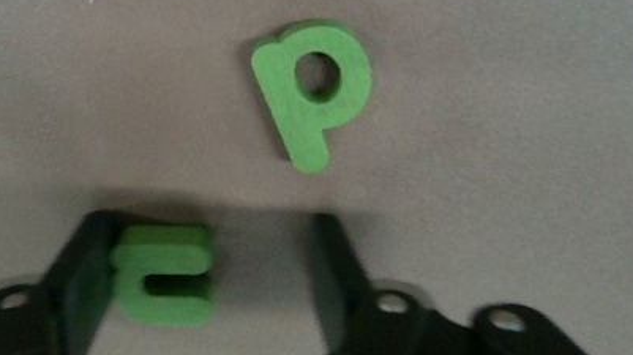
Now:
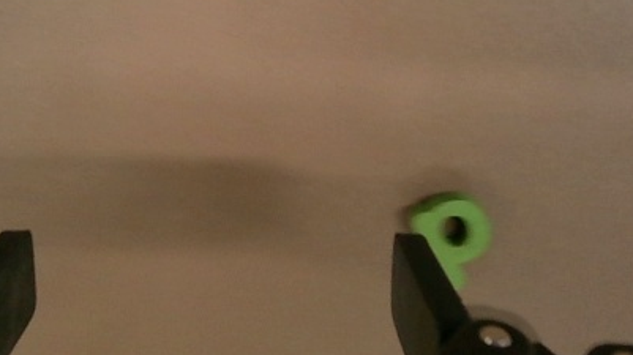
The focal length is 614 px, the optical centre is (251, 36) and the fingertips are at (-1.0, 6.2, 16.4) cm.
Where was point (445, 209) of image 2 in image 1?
[305, 40]
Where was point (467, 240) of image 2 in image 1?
[335, 92]
